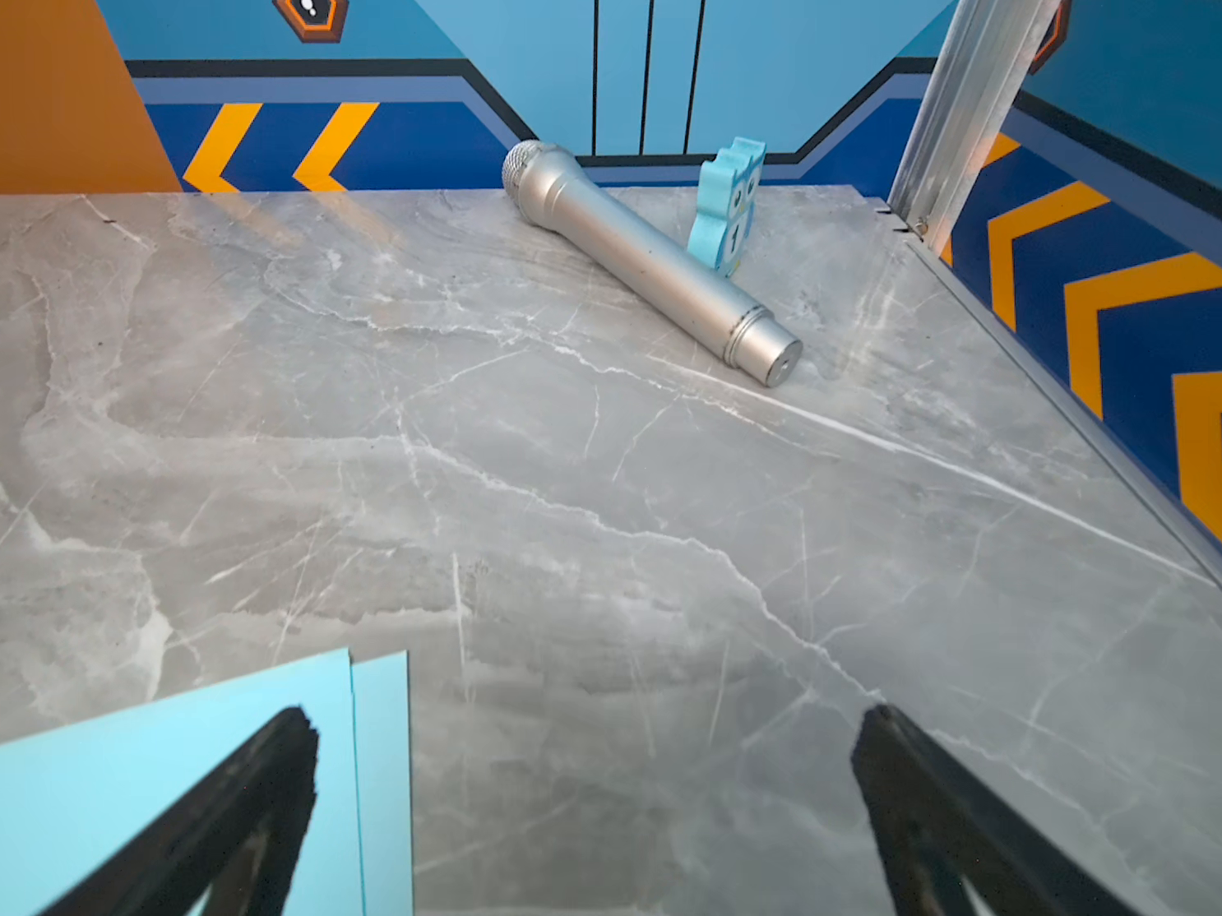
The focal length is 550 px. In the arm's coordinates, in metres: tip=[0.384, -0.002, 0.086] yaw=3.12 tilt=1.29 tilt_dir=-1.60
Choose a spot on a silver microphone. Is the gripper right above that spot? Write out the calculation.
Silver microphone: pixel (552, 191)
Where the gripper would land: (587, 850)
Error right in the image ≈ -0.024 m
Error up in the image ≈ 0.310 m
Image right, in the arm's axes = (cos(yaw), sin(yaw)) = (cos(3.12), sin(3.12)) = (-1.000, 0.022)
Image up, in the arm's axes = (-sin(yaw), cos(yaw)) = (-0.022, -1.000)
Move = error right × image right + error up × image up = -0.024 × (-1.000, 0.022) + 0.310 × (-0.022, -1.000) = (0.017, -0.311) m
Goal = tip + move = (0.384, -0.002) + (0.017, -0.311) = (0.401, -0.313) m
Distance to move = √(0.017² + (-0.311)²) = 0.311 m
Lined up (within 0.02 m)? 0.311 ≥ 0.02, so no
